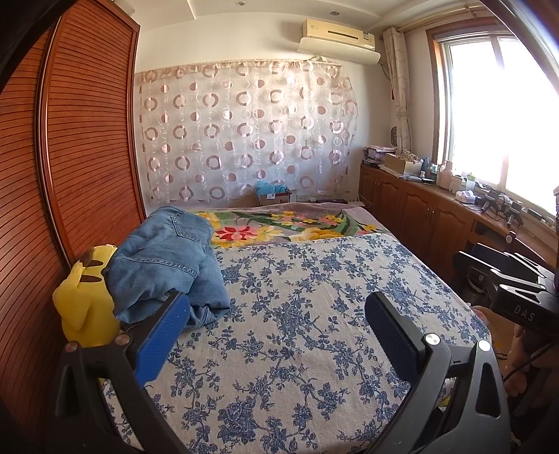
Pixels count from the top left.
In this photo, of pixel (431, 192) and pixel (342, 86), the one closer to the camera is pixel (431, 192).
Measured from the camera, the colourful flowered blanket near (287, 227) is 127cm away.
The segment joining pixel (256, 84) and the colourful flowered blanket near (287, 227) has a length of 148cm.
From the viewpoint of this photo, pixel (345, 202) is 230cm away.
Straight-line distance, pixel (345, 202) to pixel (347, 112): 99cm.
Of pixel (367, 225) and pixel (347, 112), the one nearer the lens is pixel (367, 225).
The camera is separated from pixel (256, 84) by 170cm.
